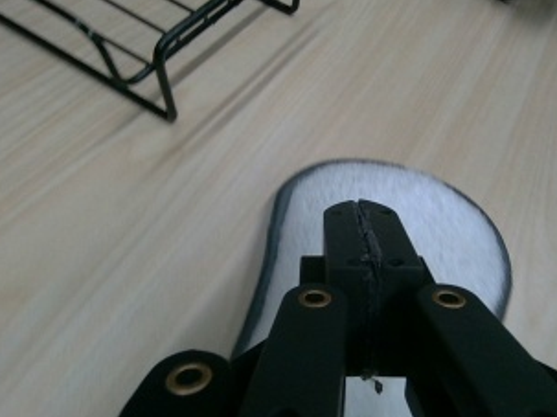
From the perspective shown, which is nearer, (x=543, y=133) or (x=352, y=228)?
(x=352, y=228)

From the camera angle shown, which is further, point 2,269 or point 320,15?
point 320,15

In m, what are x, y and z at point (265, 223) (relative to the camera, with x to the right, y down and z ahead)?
(-0.005, 0.006, 0.170)

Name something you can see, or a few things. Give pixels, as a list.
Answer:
- insole (445, 217)

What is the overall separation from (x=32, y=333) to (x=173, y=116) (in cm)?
10.2

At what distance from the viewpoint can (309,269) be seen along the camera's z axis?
0.089 meters

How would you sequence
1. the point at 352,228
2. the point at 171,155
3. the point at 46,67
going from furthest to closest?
the point at 46,67, the point at 171,155, the point at 352,228

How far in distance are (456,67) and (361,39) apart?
6.0 centimetres

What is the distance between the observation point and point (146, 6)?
0.761 feet

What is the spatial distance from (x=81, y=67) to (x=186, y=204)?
9.3 cm

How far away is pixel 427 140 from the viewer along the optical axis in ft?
0.652

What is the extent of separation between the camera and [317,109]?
20.4 cm

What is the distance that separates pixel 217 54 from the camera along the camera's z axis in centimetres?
21.8

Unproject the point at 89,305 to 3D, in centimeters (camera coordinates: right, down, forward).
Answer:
(-6.7, 3.5, 15.0)

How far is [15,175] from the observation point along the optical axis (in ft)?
0.572

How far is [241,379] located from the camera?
0.061 metres

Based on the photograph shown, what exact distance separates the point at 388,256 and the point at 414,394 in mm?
26

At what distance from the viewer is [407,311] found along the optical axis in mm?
75
